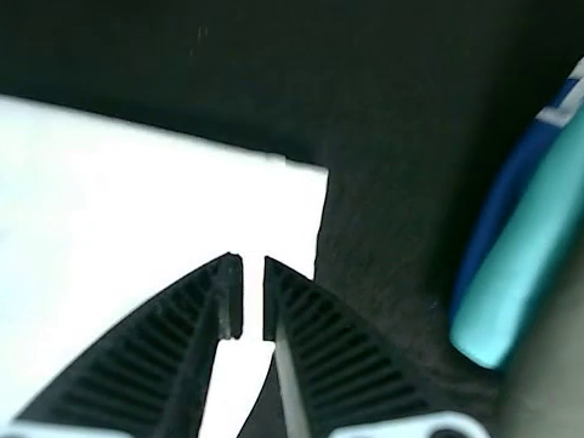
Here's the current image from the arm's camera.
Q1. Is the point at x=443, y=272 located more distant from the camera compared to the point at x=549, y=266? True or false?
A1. true

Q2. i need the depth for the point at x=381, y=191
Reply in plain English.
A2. Looks like 250 millimeters.

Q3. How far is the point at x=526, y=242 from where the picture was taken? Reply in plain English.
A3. Roughly 219 millimeters from the viewpoint.

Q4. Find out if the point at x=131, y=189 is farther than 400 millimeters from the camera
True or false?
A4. false

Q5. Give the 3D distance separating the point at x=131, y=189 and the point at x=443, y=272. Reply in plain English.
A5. That's roughly 147 millimeters.

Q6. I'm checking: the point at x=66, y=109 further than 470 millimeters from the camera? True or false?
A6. false

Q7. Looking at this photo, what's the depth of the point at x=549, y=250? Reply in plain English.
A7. 215 millimeters, roughly.

